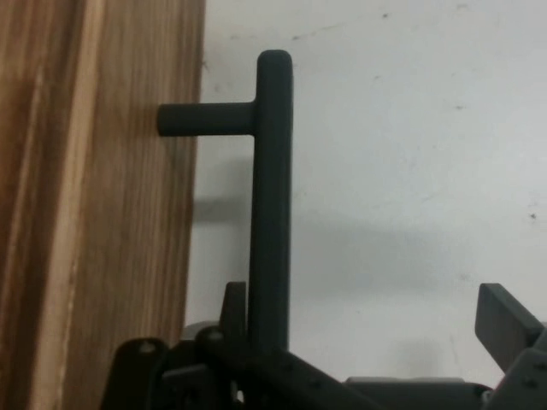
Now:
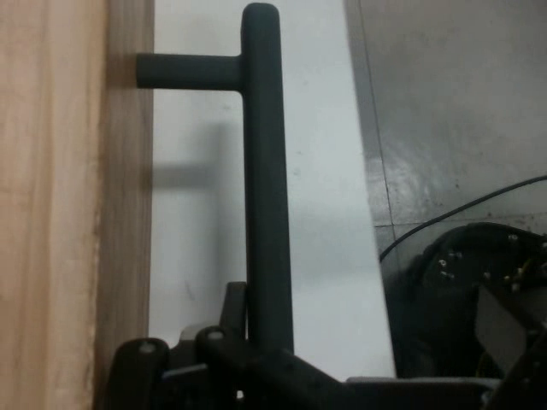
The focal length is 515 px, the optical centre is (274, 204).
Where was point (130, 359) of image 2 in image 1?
on the gripper
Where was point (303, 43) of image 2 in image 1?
out of view
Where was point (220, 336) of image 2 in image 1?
on the gripper
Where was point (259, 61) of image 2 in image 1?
moved
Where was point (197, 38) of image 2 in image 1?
out of view
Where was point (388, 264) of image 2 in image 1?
out of view
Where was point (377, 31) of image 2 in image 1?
out of view
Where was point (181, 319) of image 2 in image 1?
out of view
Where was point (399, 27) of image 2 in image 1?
out of view
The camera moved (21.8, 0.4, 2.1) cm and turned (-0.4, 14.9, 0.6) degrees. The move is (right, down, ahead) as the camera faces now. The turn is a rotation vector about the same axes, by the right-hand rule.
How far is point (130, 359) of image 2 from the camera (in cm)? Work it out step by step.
In image 1: it moves with the camera, so can't triangulate
Depth by eye ≈ 11.5 cm
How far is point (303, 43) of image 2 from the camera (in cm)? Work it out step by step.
In image 1: out of view, so can't triangulate
Depth by eye ≈ 28.3 cm
